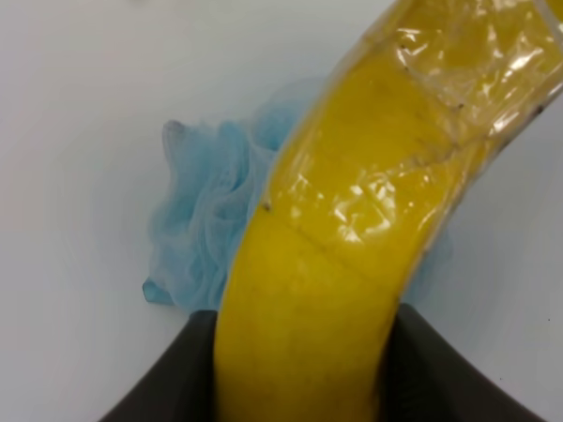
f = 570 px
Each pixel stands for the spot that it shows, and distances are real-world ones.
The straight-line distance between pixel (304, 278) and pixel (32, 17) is 0.339m.
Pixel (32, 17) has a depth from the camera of 0.361m.
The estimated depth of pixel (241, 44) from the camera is 0.327m.
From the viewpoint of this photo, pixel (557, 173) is 0.289m away.
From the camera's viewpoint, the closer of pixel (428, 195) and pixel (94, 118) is pixel (428, 195).
